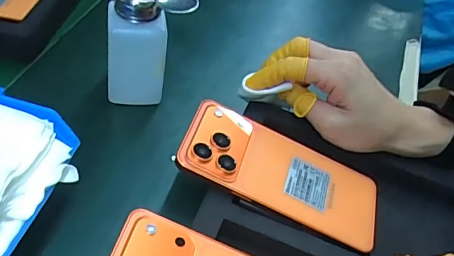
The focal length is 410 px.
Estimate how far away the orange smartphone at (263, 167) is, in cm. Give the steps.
Edges: (187, 129), (374, 221)
Actual span across the line of sight ~ 16.4 cm
Apparent span = sqrt((374 - 187)**2 + (221 - 129)**2) = 208 px
Distance = focal length * actual span / apparent span = 410 * 16.4 / 208 = 32.3 cm
